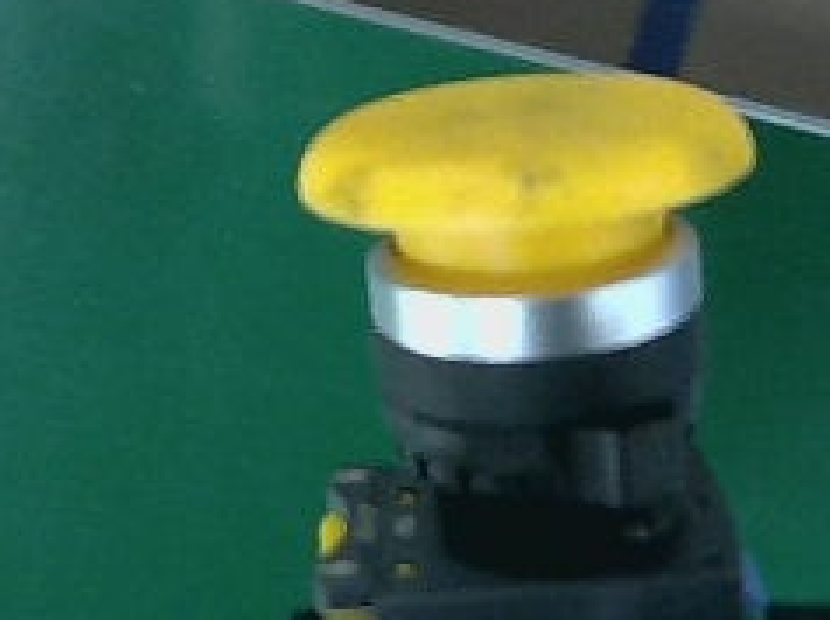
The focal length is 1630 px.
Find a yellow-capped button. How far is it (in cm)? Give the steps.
Location: (513, 183)
Edge pixels: (299, 183), (733, 183)
Span in the image = 733 − 299 = 434 px
True span ≈ 4.0 cm
Depth = focal length × true span / span in the image = 1630 × 4.0 / 434 = 15.0 cm
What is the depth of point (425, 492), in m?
0.15
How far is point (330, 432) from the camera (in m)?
0.23
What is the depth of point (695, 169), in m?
0.15
